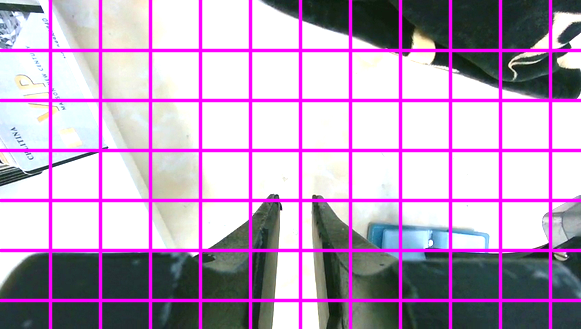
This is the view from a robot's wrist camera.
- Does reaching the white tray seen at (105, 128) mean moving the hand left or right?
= left
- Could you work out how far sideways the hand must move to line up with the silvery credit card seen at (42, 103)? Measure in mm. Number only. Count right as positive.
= -140
